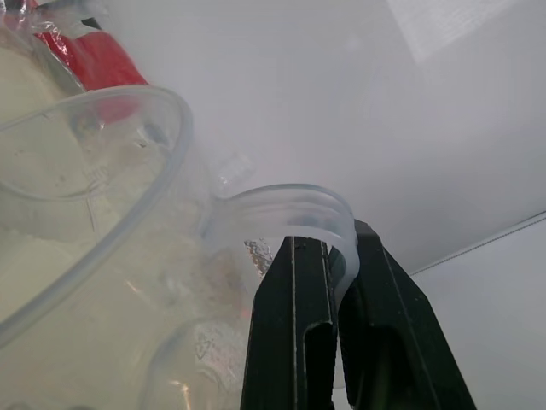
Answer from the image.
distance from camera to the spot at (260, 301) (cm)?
About 6.5 centimeters
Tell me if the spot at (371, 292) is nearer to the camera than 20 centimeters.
Yes
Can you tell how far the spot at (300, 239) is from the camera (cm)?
About 7.5 centimeters
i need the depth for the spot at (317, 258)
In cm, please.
About 7.0 centimeters
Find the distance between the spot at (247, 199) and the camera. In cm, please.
About 8.0 centimeters
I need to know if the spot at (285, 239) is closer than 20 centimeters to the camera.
Yes
